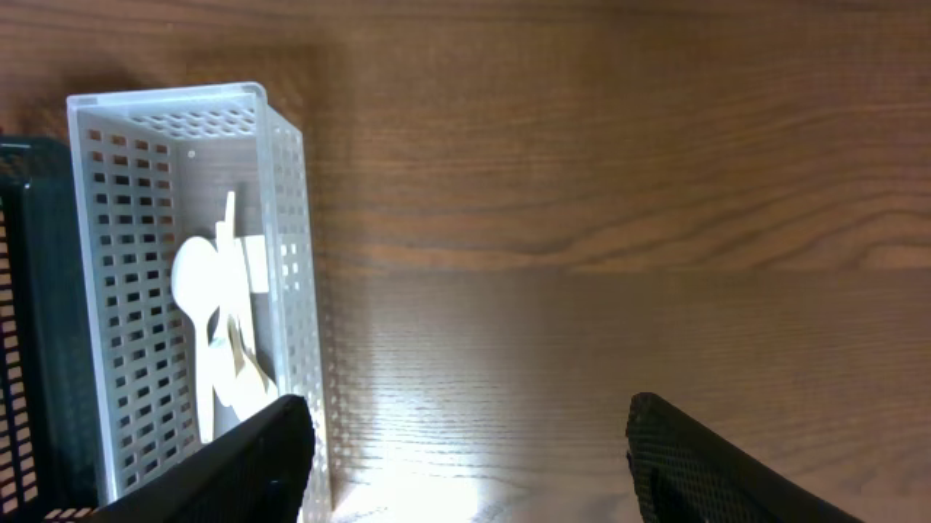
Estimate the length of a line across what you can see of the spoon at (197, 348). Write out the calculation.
True size ≈ 14.6 cm
Edge pixels: (197, 237), (197, 414)
Apparent size = 414 − 237 = 177 px
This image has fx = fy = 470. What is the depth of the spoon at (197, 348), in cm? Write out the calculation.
Depth = focal length × true size / apparent size = 470 × 14.6 / 177 = 38.8 cm
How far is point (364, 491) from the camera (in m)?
0.39
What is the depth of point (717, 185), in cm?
35.9
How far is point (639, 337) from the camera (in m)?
0.37
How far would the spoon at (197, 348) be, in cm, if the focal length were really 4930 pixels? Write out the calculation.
Depth = focal length × true size / apparent size = 4930 × 14.6 / 177 = 406.7 cm
